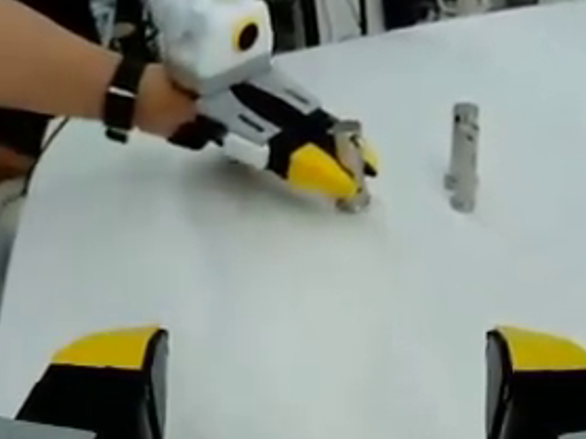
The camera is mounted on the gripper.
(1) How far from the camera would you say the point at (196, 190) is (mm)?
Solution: 368
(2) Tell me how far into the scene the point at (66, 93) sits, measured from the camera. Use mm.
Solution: 327
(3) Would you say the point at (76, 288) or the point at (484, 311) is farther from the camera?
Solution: point at (76, 288)
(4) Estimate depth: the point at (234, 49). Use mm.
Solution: 299
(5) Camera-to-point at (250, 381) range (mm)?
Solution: 217
